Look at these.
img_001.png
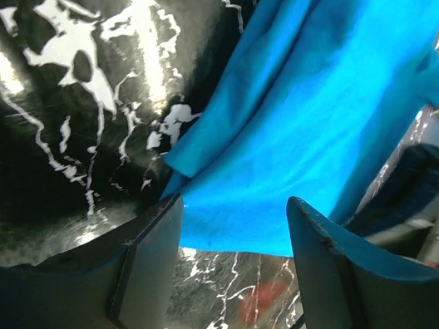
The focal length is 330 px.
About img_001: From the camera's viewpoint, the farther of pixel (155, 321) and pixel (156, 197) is pixel (156, 197).
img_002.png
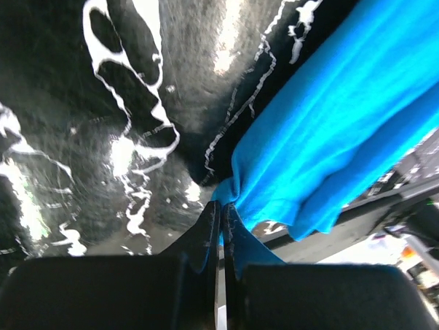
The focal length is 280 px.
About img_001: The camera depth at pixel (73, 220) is 0.126 m.
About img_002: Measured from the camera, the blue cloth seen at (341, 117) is 0.169 m away.
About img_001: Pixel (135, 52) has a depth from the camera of 0.113 m.
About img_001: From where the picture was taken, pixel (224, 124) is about 0.142 m away.
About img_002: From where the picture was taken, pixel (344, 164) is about 0.215 m away.
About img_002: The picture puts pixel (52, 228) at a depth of 0.138 m.
